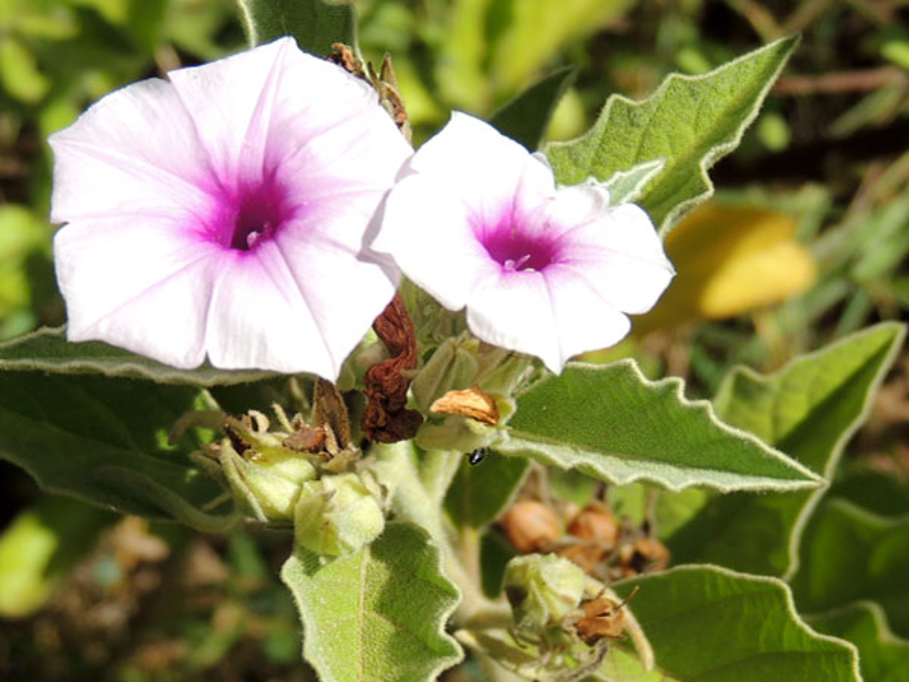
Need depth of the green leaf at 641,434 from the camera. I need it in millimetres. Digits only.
320

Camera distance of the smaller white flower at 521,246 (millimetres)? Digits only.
314

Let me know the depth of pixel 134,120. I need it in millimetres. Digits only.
308

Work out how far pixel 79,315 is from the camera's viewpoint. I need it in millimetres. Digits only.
291

